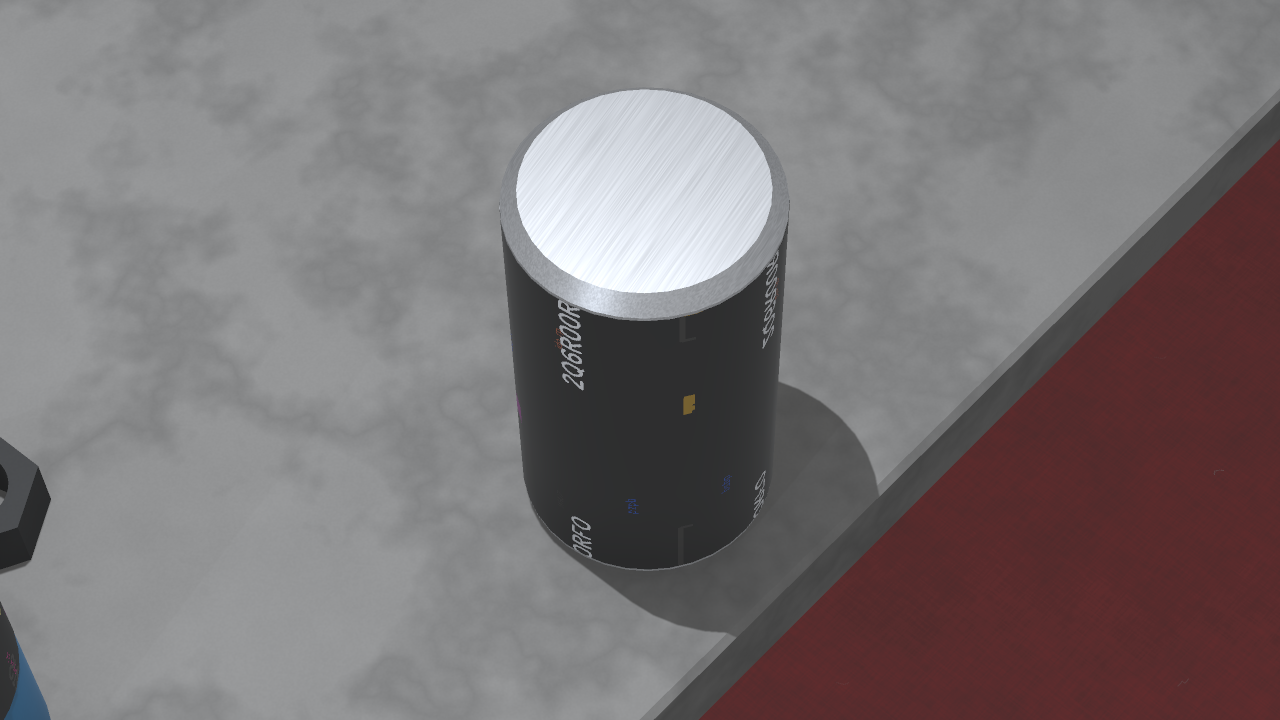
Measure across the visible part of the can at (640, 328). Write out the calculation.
True span ≈ 6.4 cm
Edge pixels: (509, 320), (780, 337)
Apparent span = sqrt((780 - 509)^2 + (337 - 320)^2) = 272 px
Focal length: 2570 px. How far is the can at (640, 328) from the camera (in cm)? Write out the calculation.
Depth = focal length * true span / apparent span = 2570 * 6.4 / 272 = 60.5 cm
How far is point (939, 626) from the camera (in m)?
1.613
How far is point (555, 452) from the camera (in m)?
0.630
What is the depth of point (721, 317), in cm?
57.5
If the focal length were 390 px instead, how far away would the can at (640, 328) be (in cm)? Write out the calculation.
Depth = focal length * true span / apparent span = 390 * 6.4 / 272 = 9.2 cm
